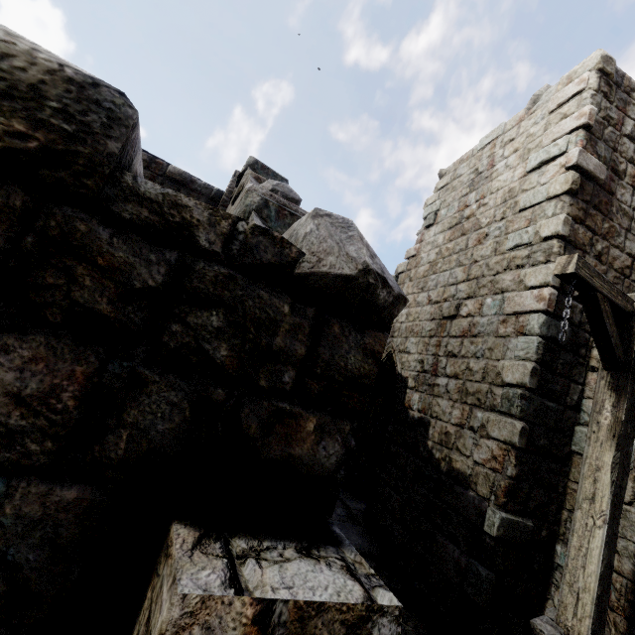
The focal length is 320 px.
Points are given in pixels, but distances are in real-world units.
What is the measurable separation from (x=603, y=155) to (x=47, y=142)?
7.65 m

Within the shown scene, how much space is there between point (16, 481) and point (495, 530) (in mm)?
5175

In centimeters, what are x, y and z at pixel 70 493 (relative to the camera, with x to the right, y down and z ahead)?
(-88, 63, 113)

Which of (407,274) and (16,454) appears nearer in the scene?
(16,454)

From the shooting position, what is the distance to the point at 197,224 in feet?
4.32

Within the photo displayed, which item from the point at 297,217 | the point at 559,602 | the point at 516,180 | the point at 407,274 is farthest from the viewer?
the point at 407,274

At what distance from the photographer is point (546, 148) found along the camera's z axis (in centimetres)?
587

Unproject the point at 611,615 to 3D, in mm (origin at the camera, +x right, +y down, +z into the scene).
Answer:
(3518, 3566, 3797)

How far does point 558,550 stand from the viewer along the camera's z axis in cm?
452

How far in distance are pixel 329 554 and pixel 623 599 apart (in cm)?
496

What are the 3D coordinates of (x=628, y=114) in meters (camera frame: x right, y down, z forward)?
(5.64, -3.68, 5.76)

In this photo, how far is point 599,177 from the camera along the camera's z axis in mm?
5305

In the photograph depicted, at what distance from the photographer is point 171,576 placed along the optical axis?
3.11ft

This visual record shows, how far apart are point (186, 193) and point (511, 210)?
29.5 ft

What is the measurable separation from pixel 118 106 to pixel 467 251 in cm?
720

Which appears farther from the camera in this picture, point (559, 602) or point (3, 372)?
point (559, 602)

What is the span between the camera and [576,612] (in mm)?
3080

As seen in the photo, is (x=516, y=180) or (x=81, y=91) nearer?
(x=81, y=91)

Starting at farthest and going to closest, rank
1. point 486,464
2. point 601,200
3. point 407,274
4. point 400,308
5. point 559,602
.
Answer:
point 407,274 → point 601,200 → point 486,464 → point 559,602 → point 400,308

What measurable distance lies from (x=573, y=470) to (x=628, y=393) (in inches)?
80.3

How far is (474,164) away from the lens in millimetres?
8078

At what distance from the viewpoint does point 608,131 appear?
18.2 feet

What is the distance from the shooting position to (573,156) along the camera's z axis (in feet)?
17.2
